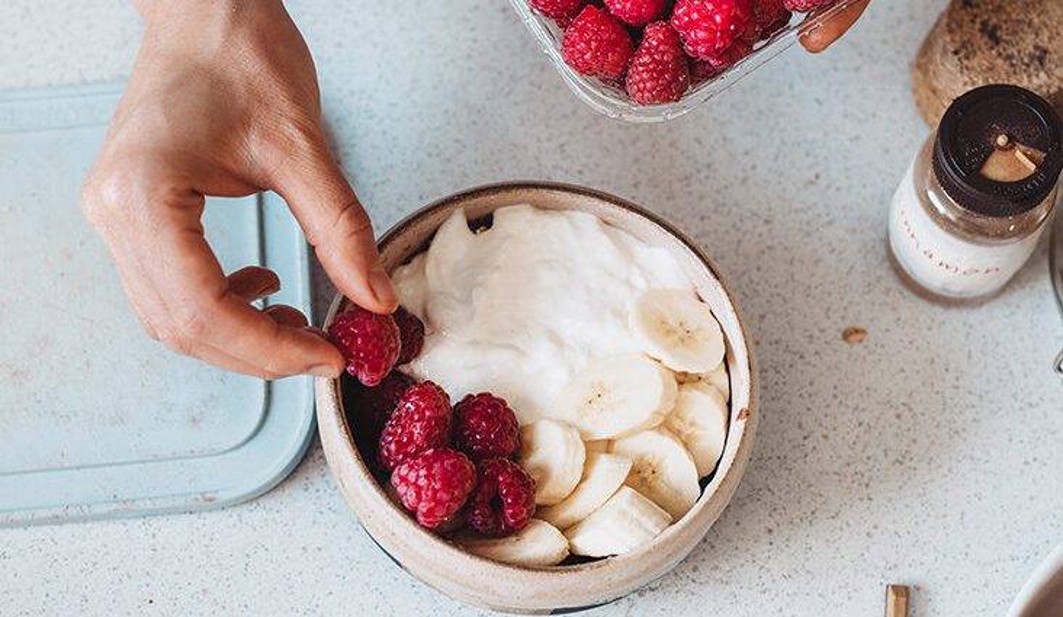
the plastic container lid at (980, 142) width, estimated (cm) = 4.2
the sliced banana at (617, 397) maximum length (cm) = 3.7
3D dist the sliced banana at (617, 397) to the ceramic bowl at (546, 579) (cm) = 6.4
width of the raspberry held in fingers at (366, 343) (cm) = 2.2
sensor-to-raspberry held in fingers at (366, 343) distance (cm) = 59.7
